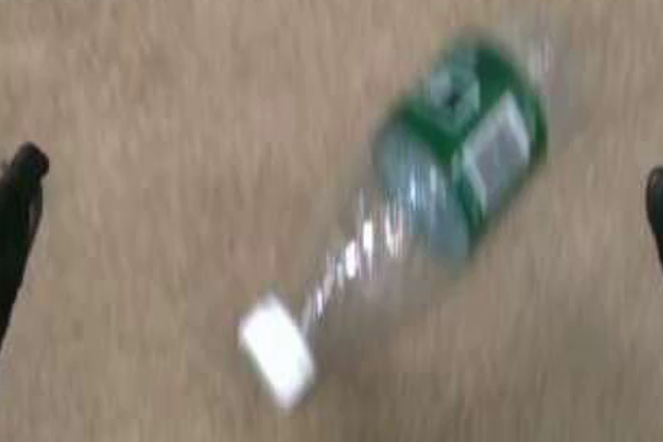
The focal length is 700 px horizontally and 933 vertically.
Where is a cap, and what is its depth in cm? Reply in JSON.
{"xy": [270, 334], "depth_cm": 28.0}
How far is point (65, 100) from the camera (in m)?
0.36
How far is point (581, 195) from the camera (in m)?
0.32
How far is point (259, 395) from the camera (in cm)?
29.1
